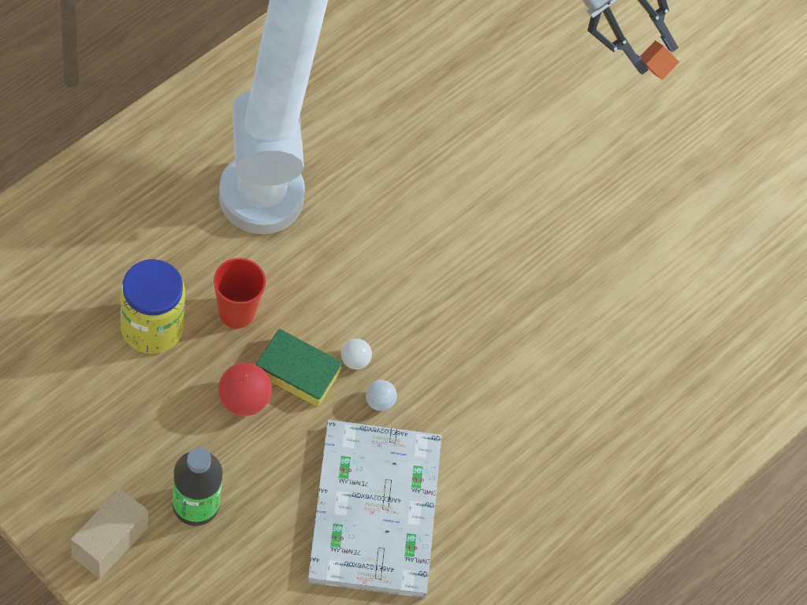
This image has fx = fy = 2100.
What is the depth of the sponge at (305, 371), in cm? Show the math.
True size ≈ 10.4 cm
Opposite edges: (265, 349), (331, 385)
Apparent size = √((331 − 265)² + (385 − 349)²) = 75 px
Depth = focal length × true size ÷ apparent size = 2100 × 10.4 ÷ 75 = 291.2 cm
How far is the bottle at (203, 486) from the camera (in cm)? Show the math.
True size ≈ 6.1 cm
Opposite edges: (173, 485), (221, 487)
Apparent size = √((221 − 173)² + (487 − 485)²) = 48 px
Depth = focal length × true size ÷ apparent size = 2100 × 6.1 ÷ 48 = 266.9 cm
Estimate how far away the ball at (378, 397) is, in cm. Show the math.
True size ≈ 4.2 cm
Opposite edges: (370, 406), (391, 384)
Apparent size = √((391 − 370)² + (406 − 384)²) = 30 px
Depth = focal length × true size ÷ apparent size = 2100 × 4.2 ÷ 30 = 294.0 cm
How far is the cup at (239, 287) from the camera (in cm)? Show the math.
True size ≈ 10.2 cm
Opposite edges: (239, 257), (239, 328)
Apparent size = 328 − 257 = 71 px
Depth = focal length × true size ÷ apparent size = 2100 × 10.2 ÷ 71 = 301.7 cm
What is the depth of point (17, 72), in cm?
384.9
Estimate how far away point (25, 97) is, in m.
3.826
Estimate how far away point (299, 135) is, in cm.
286.6
